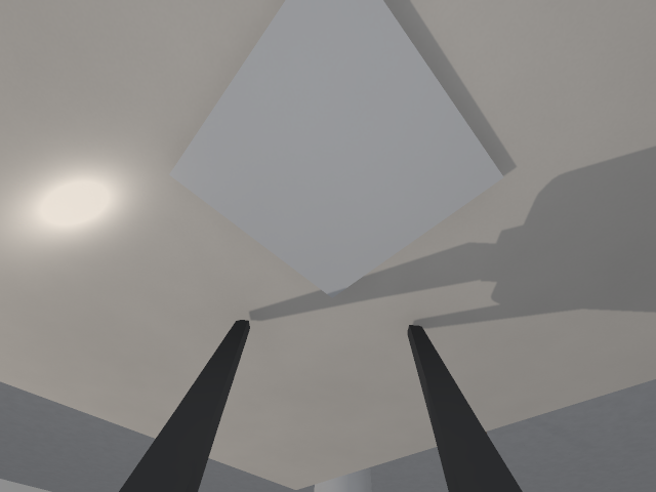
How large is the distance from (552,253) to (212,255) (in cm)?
12.6

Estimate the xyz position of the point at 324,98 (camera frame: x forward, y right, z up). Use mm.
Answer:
(70, -1, 38)

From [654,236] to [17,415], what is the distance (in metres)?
3.002

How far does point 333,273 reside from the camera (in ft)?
0.333

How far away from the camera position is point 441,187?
8.2 centimetres

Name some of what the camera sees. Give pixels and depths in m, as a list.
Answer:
- tile (335,144): 0.076 m

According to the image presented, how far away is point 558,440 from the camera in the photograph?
1.694 m

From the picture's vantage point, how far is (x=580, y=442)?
169.7 cm

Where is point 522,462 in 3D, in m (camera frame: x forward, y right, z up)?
(1.899, 1.366, -1.525)

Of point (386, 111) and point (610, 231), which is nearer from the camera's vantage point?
point (386, 111)

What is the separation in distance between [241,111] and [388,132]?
0.040m

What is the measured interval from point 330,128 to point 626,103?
78mm

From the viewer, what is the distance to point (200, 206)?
9.3cm

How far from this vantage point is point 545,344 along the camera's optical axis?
0.125 meters

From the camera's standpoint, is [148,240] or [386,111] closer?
[386,111]

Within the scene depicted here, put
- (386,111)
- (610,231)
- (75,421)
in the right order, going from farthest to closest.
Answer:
1. (75,421)
2. (610,231)
3. (386,111)

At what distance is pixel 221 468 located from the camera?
7.197 ft

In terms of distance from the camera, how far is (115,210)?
3.75 inches
